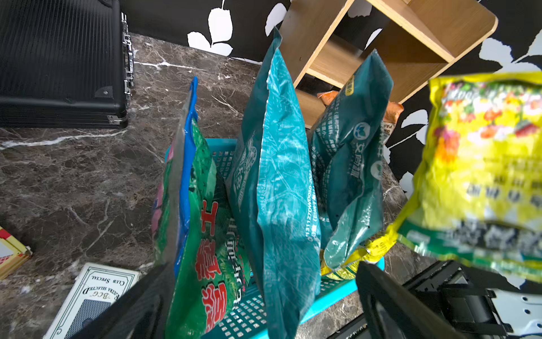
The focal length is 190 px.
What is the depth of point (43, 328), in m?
0.215
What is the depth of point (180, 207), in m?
0.126
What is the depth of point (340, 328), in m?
0.369
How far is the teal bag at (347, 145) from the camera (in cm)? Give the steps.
True size: about 19.6 cm
Endpoints: (339, 266), (352, 75)
Size in pixels = sqrt((352 - 339)^2 + (266 - 75)^2) = 191 px
Depth = focal length * true size / size in pixels = 190 * 19.6 / 191 = 19.5 cm
